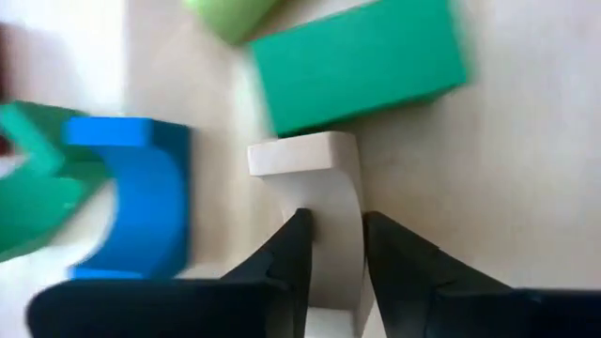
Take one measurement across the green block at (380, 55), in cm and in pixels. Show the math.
Physical size ≈ 5.0 cm
Edges: (264, 86), (455, 36)
Size in pixels = √((455 − 264)² + (86 − 36)²) = 197 px
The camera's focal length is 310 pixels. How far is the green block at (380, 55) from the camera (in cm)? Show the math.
Depth = focal length × physical size ÷ size in pixels = 310 × 5.0 ÷ 197 = 7.9 cm
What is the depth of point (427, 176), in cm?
10.8
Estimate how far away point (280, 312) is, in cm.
5.0
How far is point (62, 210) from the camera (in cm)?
11.9
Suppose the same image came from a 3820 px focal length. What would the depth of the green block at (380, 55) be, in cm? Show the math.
Depth = focal length × physical size ÷ size in pixels = 3820 × 5.0 ÷ 197 = 97.0 cm
